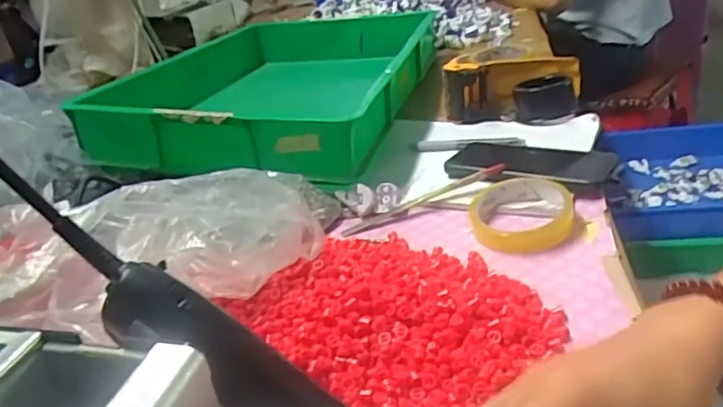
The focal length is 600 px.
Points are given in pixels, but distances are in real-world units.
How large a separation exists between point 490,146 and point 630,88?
3.290 feet

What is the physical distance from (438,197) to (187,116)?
30.7cm

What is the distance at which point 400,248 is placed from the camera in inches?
21.75

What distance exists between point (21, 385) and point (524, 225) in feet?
1.394

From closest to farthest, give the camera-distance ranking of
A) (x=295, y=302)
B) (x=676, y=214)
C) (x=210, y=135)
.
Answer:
1. (x=295, y=302)
2. (x=210, y=135)
3. (x=676, y=214)

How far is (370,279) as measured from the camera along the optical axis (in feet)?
1.533

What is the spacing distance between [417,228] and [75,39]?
5.451ft

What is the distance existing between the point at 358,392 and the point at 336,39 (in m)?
1.039

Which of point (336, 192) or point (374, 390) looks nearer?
point (374, 390)

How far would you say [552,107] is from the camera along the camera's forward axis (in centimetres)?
75.0

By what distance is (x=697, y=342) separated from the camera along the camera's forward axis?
0.841ft

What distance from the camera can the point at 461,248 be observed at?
0.541m

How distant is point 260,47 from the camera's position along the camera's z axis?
137.1 cm

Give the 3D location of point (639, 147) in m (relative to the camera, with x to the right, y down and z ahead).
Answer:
(0.651, -0.130, 1.396)

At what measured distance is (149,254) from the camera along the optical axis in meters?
0.452

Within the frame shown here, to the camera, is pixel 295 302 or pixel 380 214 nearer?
pixel 295 302

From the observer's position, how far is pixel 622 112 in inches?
58.00

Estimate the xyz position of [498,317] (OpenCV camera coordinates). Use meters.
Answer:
(0.097, 0.081, 0.423)

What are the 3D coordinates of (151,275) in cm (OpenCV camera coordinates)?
(-10.7, 3.7, 30.3)

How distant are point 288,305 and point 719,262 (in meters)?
0.701

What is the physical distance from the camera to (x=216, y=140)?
700mm

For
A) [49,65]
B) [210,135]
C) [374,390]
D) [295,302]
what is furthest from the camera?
[49,65]
